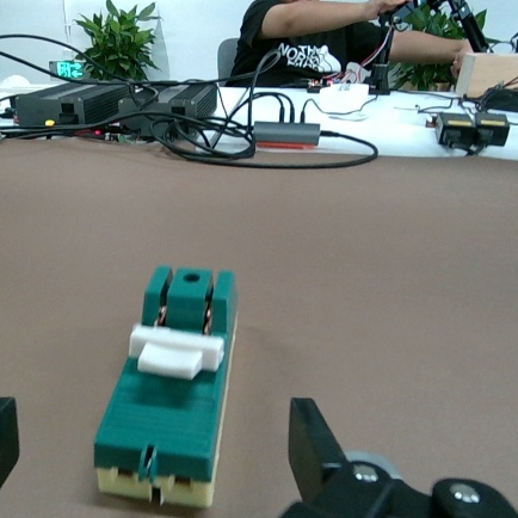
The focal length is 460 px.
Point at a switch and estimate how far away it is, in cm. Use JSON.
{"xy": [171, 393], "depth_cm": 18.5}
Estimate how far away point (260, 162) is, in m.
0.58
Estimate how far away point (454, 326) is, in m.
0.27
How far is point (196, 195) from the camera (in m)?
0.48
